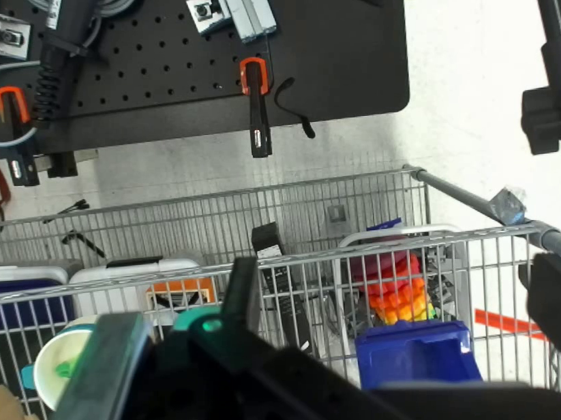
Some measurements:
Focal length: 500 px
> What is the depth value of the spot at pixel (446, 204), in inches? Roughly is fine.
51 in
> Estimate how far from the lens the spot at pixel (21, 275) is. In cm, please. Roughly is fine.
108 cm
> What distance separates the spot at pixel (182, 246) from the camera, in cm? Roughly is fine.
130 cm
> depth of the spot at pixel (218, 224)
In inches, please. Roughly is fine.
51 in
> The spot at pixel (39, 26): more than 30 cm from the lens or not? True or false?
true
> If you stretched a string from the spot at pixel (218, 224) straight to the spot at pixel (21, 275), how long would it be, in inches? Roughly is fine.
18 in
